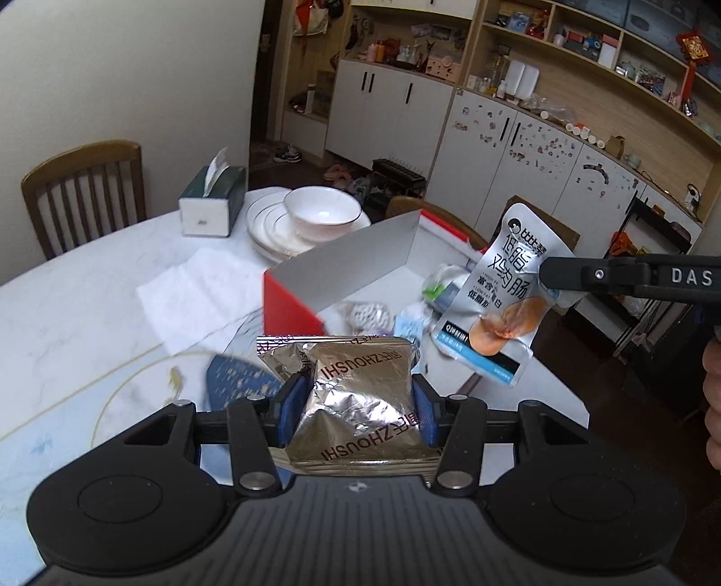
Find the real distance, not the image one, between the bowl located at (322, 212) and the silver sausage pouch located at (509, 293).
About 381 millimetres.
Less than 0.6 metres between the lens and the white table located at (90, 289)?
Yes.
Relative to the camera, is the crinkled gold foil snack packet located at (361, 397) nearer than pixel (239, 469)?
No.
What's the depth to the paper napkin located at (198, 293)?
About 426 millimetres.
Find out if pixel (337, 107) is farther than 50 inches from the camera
Yes.
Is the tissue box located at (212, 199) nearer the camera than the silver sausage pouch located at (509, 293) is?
No.
